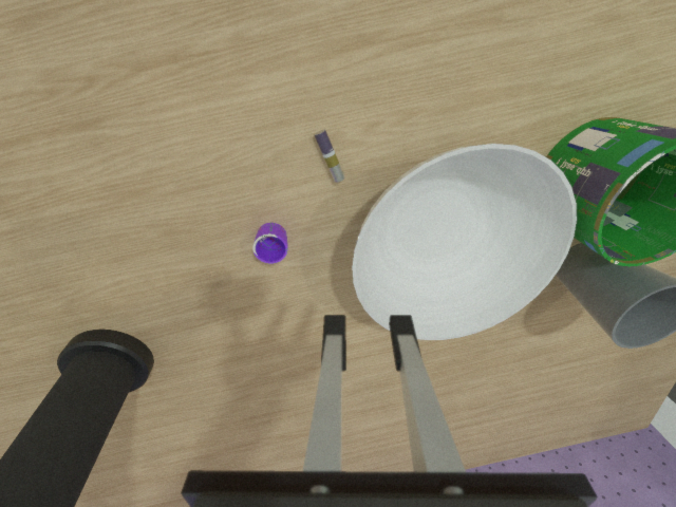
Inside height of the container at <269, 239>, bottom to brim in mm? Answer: 23
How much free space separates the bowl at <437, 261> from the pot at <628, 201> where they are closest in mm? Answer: 6
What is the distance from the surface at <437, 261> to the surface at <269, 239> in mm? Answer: 179
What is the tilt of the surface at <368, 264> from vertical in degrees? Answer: 34
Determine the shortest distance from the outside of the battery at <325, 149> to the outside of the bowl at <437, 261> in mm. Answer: 37
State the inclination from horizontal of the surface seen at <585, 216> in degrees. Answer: 90
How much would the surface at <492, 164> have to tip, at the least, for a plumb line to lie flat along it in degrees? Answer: 37
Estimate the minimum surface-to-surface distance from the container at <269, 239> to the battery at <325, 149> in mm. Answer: 67
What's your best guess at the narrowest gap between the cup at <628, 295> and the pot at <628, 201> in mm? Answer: 20
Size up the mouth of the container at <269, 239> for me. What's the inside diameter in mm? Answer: 27
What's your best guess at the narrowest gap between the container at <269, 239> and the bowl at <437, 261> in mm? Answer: 63
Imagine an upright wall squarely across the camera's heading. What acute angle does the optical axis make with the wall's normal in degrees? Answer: 58
